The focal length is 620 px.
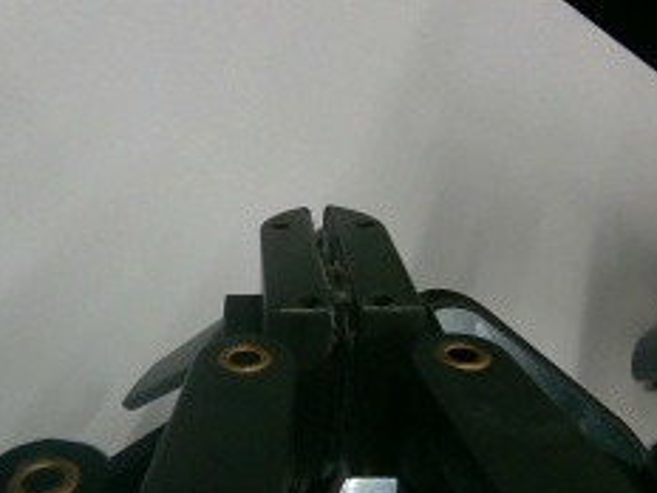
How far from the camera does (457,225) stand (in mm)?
290

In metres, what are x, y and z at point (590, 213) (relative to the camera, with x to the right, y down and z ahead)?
(0.143, -0.017, 0.352)

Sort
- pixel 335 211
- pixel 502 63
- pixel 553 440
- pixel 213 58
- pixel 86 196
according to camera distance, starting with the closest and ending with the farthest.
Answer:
pixel 553 440
pixel 335 211
pixel 86 196
pixel 213 58
pixel 502 63

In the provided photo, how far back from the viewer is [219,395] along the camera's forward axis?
0.07m

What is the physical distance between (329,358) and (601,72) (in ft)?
1.41

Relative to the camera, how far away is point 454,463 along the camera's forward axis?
6.5cm

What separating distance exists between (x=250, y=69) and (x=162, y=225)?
0.318 feet

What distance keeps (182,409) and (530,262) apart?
0.26 meters

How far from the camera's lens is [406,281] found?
92mm

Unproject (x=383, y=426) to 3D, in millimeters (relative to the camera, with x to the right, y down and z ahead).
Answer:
(8, 25, 87)

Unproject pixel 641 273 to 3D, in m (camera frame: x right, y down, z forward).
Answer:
(0.169, 0.015, 0.348)

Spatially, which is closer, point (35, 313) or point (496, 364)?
point (496, 364)

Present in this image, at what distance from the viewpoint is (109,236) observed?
197 millimetres

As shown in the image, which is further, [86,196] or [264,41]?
[264,41]

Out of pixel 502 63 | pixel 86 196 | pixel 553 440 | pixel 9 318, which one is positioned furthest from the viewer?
pixel 502 63

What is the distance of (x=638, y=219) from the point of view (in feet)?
1.23

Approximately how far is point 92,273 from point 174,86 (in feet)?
0.30

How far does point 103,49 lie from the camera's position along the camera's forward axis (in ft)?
0.77

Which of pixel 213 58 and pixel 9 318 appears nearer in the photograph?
pixel 9 318

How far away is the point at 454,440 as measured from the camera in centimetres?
6.5

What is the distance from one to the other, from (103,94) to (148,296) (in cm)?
8.3

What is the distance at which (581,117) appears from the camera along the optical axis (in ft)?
1.32

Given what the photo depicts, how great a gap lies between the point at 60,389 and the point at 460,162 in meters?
0.22
